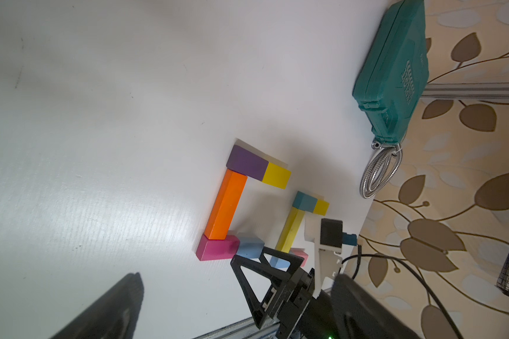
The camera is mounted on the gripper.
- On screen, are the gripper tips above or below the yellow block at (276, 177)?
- Below.
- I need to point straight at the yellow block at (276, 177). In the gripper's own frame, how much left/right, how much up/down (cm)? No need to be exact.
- Right 6 centimeters; down 5 centimeters.
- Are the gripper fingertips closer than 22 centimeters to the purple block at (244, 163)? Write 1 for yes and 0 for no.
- 1
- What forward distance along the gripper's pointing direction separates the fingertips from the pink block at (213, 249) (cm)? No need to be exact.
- Around 13 centimeters.
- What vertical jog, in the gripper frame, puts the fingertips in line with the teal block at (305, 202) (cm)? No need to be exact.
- Down 13 centimeters.
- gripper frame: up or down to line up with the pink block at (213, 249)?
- Down.
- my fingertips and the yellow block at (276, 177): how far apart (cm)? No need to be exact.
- Around 22 centimeters.
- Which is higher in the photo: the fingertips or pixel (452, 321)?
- The fingertips.
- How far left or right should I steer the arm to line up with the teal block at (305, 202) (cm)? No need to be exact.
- Right 13 centimeters.
